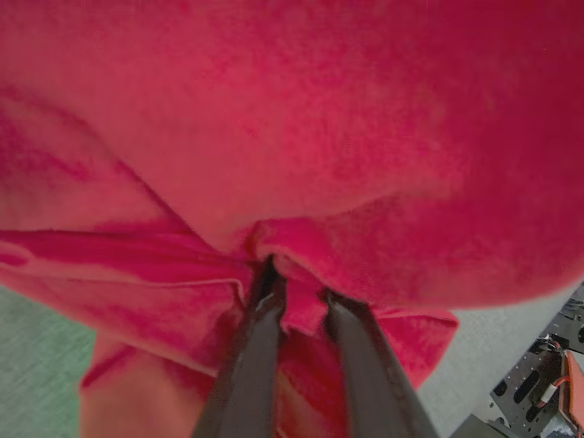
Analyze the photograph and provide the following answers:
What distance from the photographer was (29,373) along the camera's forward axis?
0.094m

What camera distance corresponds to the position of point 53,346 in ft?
0.311

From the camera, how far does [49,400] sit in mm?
96

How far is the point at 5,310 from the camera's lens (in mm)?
90

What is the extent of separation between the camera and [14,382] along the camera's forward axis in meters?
0.093

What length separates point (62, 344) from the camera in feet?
0.312

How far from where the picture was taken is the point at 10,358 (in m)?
0.092

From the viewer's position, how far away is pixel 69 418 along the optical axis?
0.099 metres

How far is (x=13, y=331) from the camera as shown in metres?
0.091
